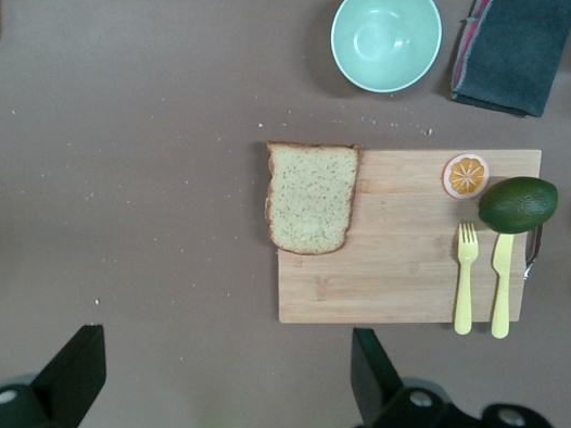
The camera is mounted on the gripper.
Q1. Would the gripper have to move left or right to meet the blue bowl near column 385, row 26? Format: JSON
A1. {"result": "right"}

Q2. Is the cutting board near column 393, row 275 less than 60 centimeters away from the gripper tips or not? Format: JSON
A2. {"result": true}

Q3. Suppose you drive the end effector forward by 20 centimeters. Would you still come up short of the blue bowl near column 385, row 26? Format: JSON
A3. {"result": true}

